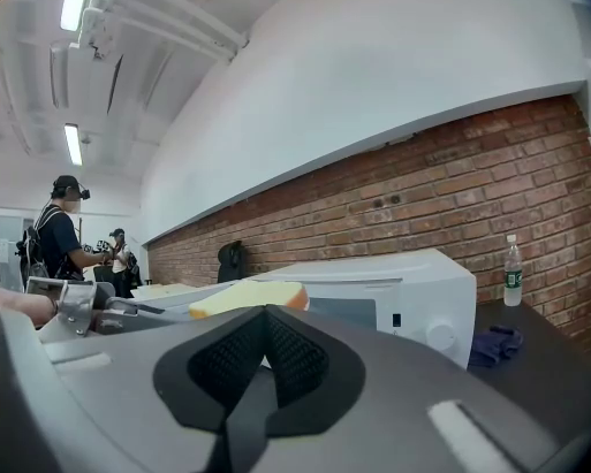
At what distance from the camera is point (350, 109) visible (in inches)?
23.38

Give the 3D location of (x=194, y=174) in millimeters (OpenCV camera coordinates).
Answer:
(-913, -563, 1348)

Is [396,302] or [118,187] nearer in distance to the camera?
[396,302]

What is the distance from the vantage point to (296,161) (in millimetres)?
750

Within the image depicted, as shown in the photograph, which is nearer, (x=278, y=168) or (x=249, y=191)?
(x=278, y=168)

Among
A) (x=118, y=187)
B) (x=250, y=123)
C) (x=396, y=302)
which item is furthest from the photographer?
(x=118, y=187)

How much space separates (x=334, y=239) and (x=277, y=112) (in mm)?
732

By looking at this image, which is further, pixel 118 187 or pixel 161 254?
pixel 118 187

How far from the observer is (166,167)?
6.238 ft

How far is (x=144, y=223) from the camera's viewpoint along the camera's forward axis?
2.81m

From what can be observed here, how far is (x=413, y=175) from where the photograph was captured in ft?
2.01

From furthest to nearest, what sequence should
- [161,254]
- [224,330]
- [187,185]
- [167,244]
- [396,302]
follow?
1. [161,254]
2. [167,244]
3. [187,185]
4. [396,302]
5. [224,330]

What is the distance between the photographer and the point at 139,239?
3166 millimetres

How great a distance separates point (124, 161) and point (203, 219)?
319.6cm

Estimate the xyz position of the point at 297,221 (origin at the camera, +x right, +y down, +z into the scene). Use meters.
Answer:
(0.013, -0.079, 0.920)

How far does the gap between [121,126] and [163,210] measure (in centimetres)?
176.2

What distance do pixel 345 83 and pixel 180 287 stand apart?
7.429 ft

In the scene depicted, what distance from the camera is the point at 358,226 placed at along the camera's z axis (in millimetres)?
749

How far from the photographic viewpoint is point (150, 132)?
6.477 ft

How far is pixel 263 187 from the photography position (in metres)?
0.93

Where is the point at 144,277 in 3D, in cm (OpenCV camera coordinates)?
(-351.9, 107.7, 318.1)

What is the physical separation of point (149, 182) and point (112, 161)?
3.922ft

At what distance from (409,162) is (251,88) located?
3.490ft
